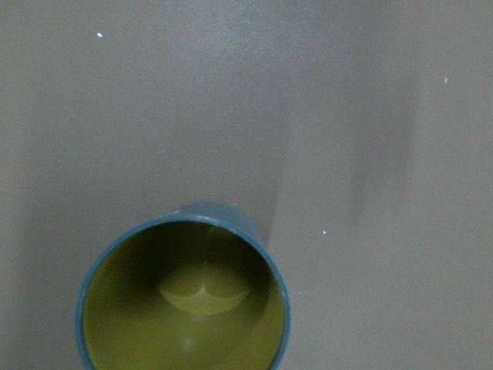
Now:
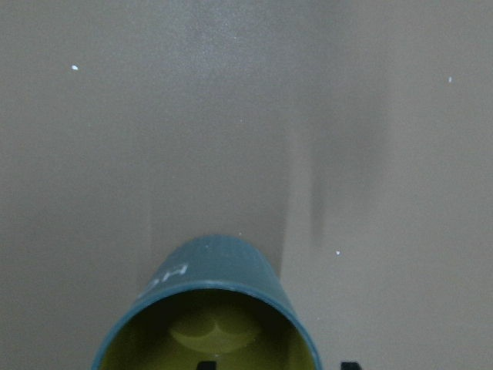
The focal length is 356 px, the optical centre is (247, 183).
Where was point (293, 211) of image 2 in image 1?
[286, 188]
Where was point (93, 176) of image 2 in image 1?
[104, 135]
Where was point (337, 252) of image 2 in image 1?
[324, 232]
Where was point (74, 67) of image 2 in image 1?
[99, 34]
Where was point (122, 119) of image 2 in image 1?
[136, 86]
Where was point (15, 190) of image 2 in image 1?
[32, 140]
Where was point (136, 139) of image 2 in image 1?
[148, 105]
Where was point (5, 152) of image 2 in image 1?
[27, 105]
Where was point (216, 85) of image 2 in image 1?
[227, 64]
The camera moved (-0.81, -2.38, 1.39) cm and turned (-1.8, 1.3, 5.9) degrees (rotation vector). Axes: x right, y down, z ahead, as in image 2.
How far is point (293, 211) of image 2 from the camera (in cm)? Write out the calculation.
Same point in image 1: (286, 188)
Lens distortion: small
Corrected for the turn = (286, 188) rotated by (1.8, -1.3, -5.9) degrees = (278, 173)
Shift in y = 173 - 211 = -38 px
Pixels from centre = 173 - 183 = -10 px
Depth = (focal length * move down - pixels from centre * move ahead) / shift = (356 * (-2.38) - (-10) * 1.39) / (-38) = (-847.28 - (-13.9)) / (-38) = -833.38 / (-38) = 21.9 cm
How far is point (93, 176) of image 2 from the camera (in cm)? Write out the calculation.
Same point in image 1: (104, 135)
Lens distortion: small
Corrected for the turn = (104, 135) rotated by (1.8, -1.3, -5.9) degrees = (89, 139)
Shift in y = 139 - 176 = -37 px
Pixels from centre = 139 - 183 = -44 px
Depth = (focal length * move down - pixels from centre * move ahead) / shift = (356 * (-2.38) - (-44) * 1.39) / (-37) = (-847.28 - (-61.16)) / (-37) = -786.12 / (-37) = 21.2 cm
